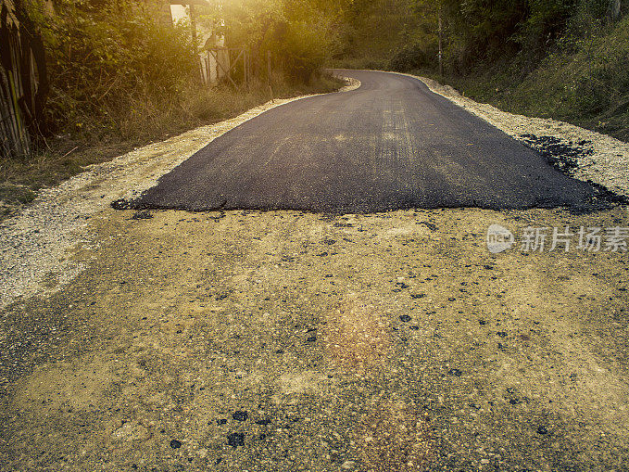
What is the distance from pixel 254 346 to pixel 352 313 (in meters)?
0.68

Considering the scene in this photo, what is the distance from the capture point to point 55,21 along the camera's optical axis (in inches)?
273

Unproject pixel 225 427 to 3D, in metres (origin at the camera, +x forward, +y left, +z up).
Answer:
(2.02, 0.43, -0.92)

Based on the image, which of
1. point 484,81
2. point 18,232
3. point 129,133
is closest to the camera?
point 18,232

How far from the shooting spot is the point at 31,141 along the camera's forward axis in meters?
6.53

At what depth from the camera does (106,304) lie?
9.90 feet

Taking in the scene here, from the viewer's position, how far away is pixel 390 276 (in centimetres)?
322

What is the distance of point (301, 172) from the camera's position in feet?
18.0

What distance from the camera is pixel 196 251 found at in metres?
3.72

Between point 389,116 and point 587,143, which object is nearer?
point 587,143

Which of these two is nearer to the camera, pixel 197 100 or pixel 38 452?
pixel 38 452

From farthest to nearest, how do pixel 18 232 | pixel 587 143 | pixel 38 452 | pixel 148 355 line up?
pixel 587 143 > pixel 18 232 > pixel 148 355 > pixel 38 452

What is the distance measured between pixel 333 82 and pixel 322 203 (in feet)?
71.6

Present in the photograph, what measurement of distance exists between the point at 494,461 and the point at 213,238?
9.54 feet

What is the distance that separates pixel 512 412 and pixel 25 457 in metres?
2.28

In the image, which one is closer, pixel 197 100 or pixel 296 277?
pixel 296 277

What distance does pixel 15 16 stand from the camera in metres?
6.10

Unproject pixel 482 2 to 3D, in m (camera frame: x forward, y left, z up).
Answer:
(18.21, -7.30, 10.15)

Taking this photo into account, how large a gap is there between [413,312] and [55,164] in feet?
19.0

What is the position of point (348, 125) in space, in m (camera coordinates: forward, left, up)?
(8.40, -0.69, 2.20)

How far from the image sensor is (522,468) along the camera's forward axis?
1.76 metres

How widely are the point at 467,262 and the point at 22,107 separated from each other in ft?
22.1

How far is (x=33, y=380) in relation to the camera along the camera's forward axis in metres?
2.36
